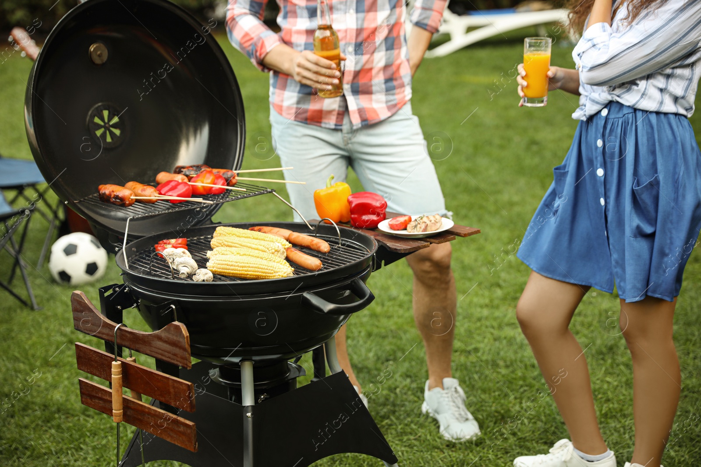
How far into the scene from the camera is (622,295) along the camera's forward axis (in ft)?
7.22

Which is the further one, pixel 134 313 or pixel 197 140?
pixel 134 313

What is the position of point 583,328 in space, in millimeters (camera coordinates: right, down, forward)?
(1496, 611, 3990)

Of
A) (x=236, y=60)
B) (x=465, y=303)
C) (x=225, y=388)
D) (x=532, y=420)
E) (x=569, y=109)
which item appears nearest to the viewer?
(x=225, y=388)

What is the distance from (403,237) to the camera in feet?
7.80

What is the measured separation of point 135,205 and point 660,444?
7.02ft

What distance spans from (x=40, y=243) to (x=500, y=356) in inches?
168

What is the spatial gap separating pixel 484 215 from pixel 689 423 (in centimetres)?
325

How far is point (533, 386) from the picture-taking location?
11.2 ft

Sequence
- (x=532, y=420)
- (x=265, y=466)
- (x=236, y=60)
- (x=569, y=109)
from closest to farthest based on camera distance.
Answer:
(x=265, y=466)
(x=532, y=420)
(x=569, y=109)
(x=236, y=60)

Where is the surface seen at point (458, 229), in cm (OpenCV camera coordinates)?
(42, -2, 239)

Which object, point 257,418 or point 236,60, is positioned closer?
point 257,418

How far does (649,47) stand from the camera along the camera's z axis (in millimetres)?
1991

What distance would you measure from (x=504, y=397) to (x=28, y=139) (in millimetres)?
2604

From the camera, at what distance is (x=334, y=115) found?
2.80m

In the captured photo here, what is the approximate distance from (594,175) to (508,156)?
5530mm

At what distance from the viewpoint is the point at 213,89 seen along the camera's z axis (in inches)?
105

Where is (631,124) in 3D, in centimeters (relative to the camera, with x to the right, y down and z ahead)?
(97, -38, 215)

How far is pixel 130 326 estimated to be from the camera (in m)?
4.18

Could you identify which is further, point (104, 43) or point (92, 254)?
point (92, 254)

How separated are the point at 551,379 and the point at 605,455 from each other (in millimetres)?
398

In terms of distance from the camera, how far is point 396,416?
3260 mm

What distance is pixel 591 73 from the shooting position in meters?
2.12
